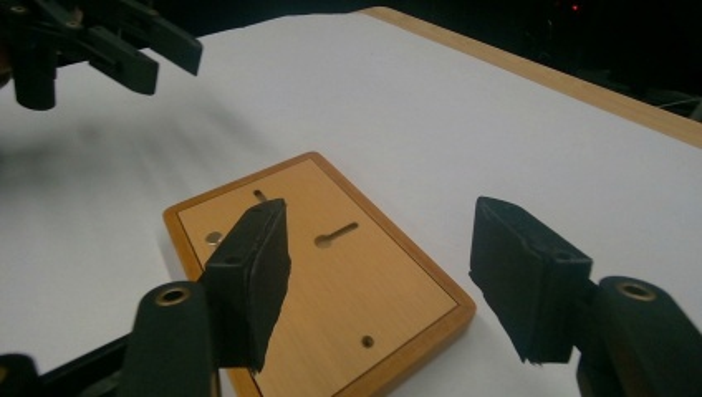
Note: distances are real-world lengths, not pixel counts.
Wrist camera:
The vector from the spot at x=343, y=270 to the spot at x=298, y=305 has a length of 3.1 centimeters.
The spot at x=669, y=128 has a depth from the camera of 35.2 centimeters.
Comparing how far the board located at x=331, y=280 and the spot at x=535, y=78 are from the camera, the farther is the spot at x=535, y=78.
Between the spot at x=42, y=305 and the spot at x=250, y=267, the object deeper in the scene is the spot at x=42, y=305.
The z-distance from the camera to the spot at x=343, y=270 is 20.2 centimeters.
The camera is separated from the spot at x=343, y=189 by 25.1 centimeters.
